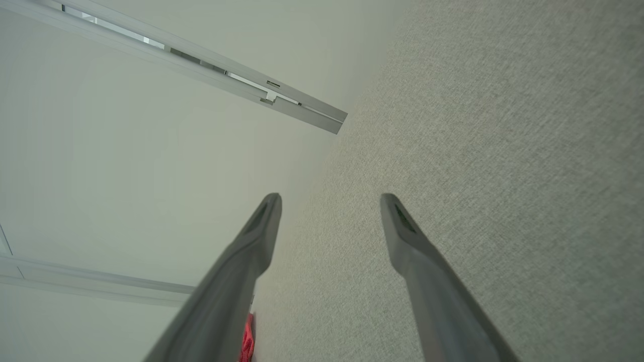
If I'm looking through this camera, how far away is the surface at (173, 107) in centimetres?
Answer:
Estimated at 67.6 centimetres.
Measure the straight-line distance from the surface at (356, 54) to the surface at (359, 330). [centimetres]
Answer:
61.9 centimetres
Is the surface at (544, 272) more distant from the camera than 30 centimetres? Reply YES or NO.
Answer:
NO
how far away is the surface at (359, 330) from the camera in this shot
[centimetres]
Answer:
Roughly 22.2 centimetres.
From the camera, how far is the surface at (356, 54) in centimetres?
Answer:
63.6 centimetres or so.
